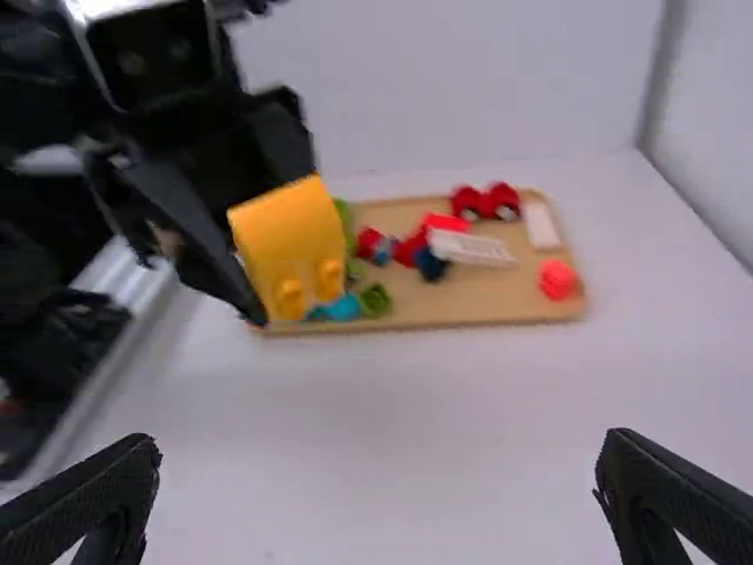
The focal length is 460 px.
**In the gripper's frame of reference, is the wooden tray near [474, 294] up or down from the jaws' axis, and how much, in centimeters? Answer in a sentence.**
The up/down move of the end effector in its own frame that lines it up with the wooden tray near [474, 294] is 16.1 centimetres down.

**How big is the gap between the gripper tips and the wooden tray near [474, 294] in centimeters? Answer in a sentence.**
The wooden tray near [474, 294] lies roughly 43.8 centimetres from the fingertips.

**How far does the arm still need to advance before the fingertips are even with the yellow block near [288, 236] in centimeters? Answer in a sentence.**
Along the tool axis, the yellow block near [288, 236] sits beyond the tool tip by 6.3 centimetres.

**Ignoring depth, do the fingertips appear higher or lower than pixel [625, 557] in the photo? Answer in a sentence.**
The fingertips are higher in the photo.

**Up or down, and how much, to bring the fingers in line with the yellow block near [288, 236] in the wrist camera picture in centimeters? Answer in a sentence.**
To bring the jaws onto the yellow block near [288, 236] vertically in the wrist view, the gripper should travel 2.5 centimetres up.

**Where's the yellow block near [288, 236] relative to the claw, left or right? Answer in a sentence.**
Relative to the end effector, the yellow block near [288, 236] falls on the left.

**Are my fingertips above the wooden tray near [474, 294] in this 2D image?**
No.

